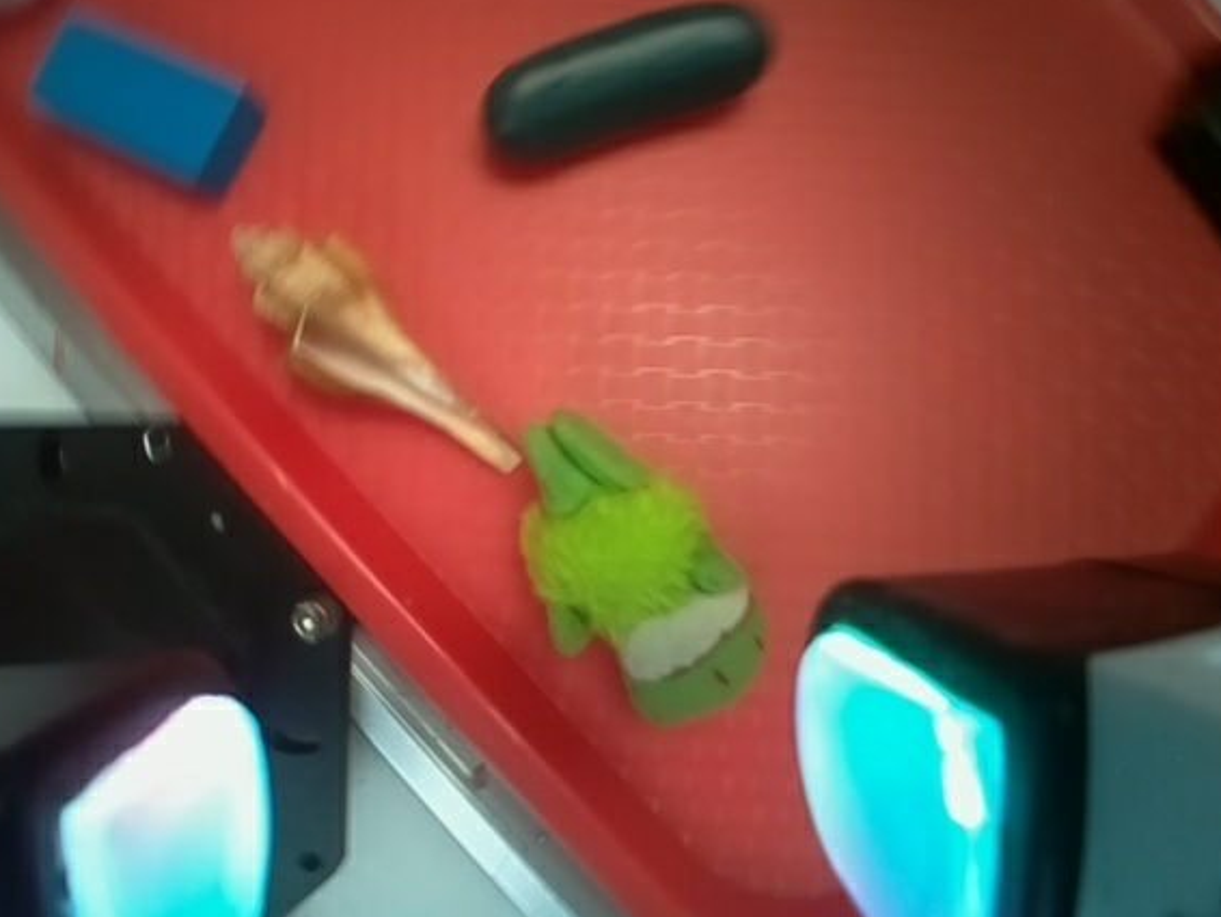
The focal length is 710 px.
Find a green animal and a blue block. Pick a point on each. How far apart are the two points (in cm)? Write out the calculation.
Green animal: at (628, 564), depth ≈ 14.1 cm
Blue block: at (167, 111), depth ≈ 17.8 cm
Difference in the image plane ≈ 15.8 cm
Depth difference = 17.8 − 14.1 = 3.7 cm
Distance = √(difference in the image plane² + depth difference²) = √(15.8² + 3.7²) = 16.2 cm
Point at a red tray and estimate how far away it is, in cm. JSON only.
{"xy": [911, 303], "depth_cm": 18.2}
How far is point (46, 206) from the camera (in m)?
0.177
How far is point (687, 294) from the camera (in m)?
0.183
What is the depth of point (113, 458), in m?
0.162
